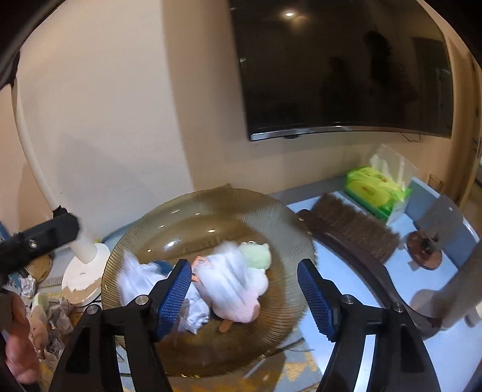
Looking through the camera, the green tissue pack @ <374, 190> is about 306 mm away.
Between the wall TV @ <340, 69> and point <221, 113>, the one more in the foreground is the wall TV @ <340, 69>.
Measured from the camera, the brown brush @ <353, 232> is 272 mm away.
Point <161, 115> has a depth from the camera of 266 mm.
